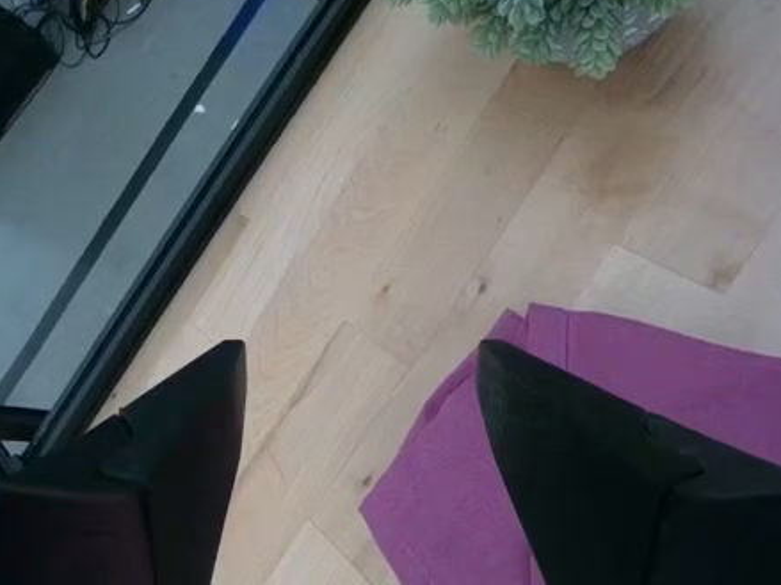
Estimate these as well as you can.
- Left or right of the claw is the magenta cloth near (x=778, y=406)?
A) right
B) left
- A)
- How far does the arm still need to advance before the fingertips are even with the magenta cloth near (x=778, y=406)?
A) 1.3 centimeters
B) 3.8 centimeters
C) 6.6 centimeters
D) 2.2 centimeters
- C)
